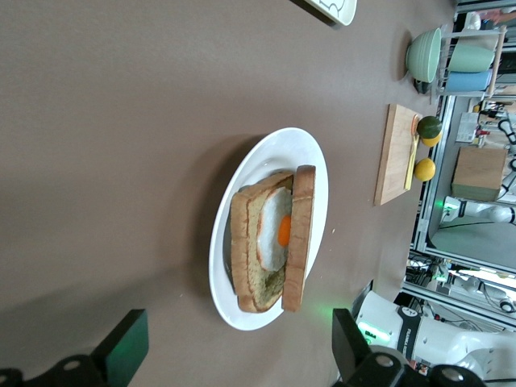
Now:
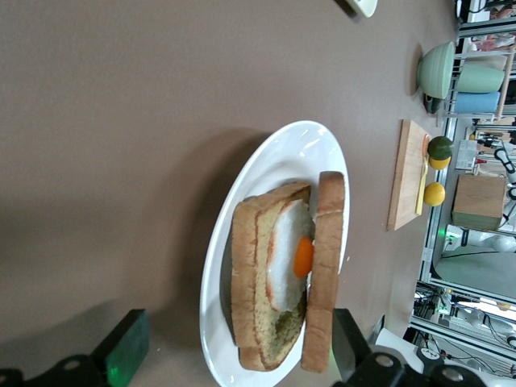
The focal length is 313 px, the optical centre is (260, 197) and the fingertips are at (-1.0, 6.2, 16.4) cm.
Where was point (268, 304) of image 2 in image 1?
[258, 265]
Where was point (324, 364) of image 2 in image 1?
[297, 305]
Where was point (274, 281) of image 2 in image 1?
[262, 249]
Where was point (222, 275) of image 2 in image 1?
[224, 244]
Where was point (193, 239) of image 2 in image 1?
[203, 219]
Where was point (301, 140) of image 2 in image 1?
[285, 142]
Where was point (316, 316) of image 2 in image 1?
[292, 273]
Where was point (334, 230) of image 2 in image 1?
[305, 212]
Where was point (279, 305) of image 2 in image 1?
[267, 266]
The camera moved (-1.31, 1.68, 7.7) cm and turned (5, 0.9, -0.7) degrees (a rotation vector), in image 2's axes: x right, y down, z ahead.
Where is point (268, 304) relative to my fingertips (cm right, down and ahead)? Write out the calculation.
Same point in image 1: (258, 265)
Lens distortion: small
With the camera's turn undone = (258, 265) rotated by (-5, -0.9, 0.7) degrees = (252, 294)
Parallax in x = 252 - 268 = -16 px
Pixels from centre = 252 - 260 = -8 px
Depth = (focal length * move right - pixels from centre * move ahead) / parallax = (313 * (-1.31) - (-8) * 7.7) / (-16) = (-410.03 - (-61.6)) / (-16) = -348.43 / (-16) = 21.8 cm
Right of the camera = (x - centre x) * depth / focal length = (268 - 260) * 21.8 / 313 = 0.6 cm
Down from the camera = (y - centre y) * depth / focal length = (304 - 197) * 21.8 / 313 = 7.5 cm
From the fingertips = (right, down, depth) - fingertips = (0.6, 7.5, 21.8) - (-1.0, 6.2, 16.4) = (1.6, 1.3, 5.4) cm
Would the fingertips close on that exact spot? no
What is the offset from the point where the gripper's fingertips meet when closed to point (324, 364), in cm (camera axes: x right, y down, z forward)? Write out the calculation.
Same point in image 1: (297, 305)
Lens distortion: small
With the camera's turn undone = (297, 305) rotated by (-5, -0.9, 0.7) degrees = (292, 337)
Parallax in x = 292 - 324 = -32 px
Pixels from centre = 292 - 260 = 32 px
Depth = (focal length * move right - pixels from centre * move ahead) / parallax = (313 * (-1.31) - 32 * 7.7) / (-32) = (-410.03 - 246.4) / (-32) = -656.43 / (-32) = 20.5 cm
Right of the camera ≈ 4.2 cm
Down from the camera ≈ 11.1 cm
From the fingertips = (right, down, depth) - fingertips = (4.2, 11.1, 20.5) - (-1.0, 6.2, 16.4) = (5.2, 4.9, 4.1) cm
Would the fingertips close on that exact spot? no
